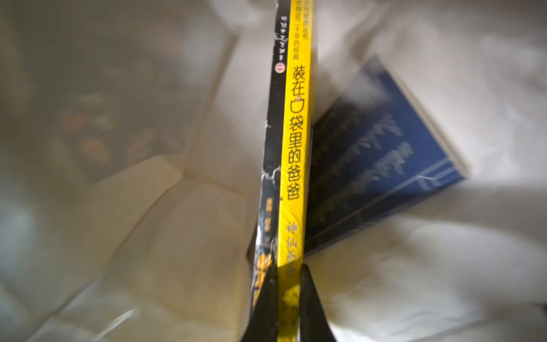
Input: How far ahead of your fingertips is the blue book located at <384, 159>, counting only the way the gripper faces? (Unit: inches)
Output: 2.5 inches or so.
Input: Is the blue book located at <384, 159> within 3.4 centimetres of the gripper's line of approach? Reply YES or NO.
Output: NO
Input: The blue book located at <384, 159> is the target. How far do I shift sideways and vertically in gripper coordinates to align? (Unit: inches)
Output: It's 2.9 inches to the right and 1.2 inches up in the gripper's frame.
